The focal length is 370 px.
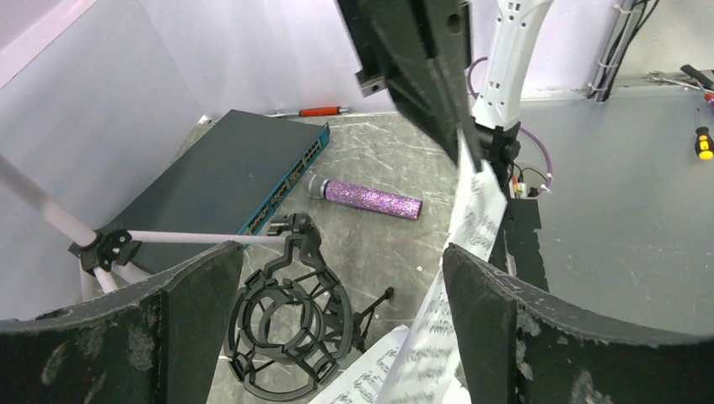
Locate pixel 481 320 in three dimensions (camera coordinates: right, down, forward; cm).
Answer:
(3.6, 3.4, 10.3)

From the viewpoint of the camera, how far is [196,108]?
1020 mm

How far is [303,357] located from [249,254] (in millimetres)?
473

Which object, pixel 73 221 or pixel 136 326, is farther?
pixel 73 221

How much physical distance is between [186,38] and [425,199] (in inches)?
27.48

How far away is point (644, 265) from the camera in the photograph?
21.33 inches

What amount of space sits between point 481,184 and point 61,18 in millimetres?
377

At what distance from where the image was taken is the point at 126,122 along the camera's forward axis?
0.802 m

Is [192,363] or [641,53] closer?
[192,363]

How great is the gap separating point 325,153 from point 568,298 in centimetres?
55.3

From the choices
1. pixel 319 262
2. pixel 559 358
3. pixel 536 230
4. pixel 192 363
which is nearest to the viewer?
pixel 559 358

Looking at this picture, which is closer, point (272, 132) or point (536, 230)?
point (536, 230)

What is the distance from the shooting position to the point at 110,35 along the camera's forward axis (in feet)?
2.498

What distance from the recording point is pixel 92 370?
0.064m

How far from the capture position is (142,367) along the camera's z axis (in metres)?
0.079

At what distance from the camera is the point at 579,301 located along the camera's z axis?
522 mm

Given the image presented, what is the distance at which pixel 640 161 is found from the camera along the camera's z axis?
2.205 ft

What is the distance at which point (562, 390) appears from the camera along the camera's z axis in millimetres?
64

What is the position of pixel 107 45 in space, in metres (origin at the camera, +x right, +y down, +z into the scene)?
(-0.523, -0.328, 0.753)

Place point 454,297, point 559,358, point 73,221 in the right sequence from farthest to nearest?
point 73,221
point 454,297
point 559,358

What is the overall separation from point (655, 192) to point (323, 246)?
58.6cm

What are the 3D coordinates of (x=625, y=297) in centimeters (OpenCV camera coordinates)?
(38.5, 13.6, 51.6)

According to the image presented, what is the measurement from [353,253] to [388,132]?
33.4 centimetres
